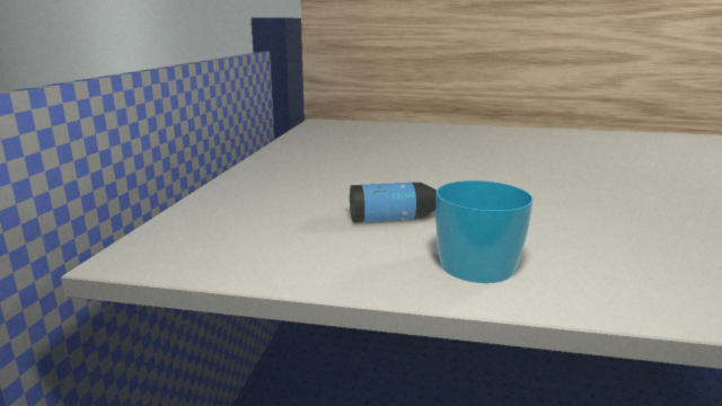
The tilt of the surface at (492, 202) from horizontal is 87°.
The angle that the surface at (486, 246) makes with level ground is 85°.
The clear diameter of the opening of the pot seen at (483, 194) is 11.2 centimeters.
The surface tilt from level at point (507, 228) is 88°.
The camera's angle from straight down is 70°.
